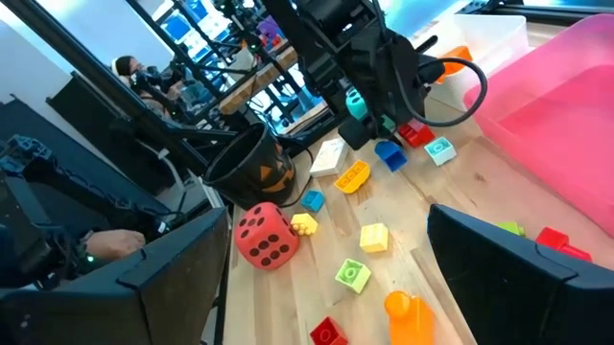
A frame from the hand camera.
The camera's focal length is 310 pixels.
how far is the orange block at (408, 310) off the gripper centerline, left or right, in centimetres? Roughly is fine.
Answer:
9 cm right.
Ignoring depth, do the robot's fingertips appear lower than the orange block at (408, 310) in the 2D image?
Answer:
No.
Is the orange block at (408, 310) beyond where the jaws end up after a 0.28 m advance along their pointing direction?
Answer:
No.
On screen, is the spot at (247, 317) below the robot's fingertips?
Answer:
Yes.
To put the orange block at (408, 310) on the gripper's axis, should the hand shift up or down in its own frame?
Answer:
Down.
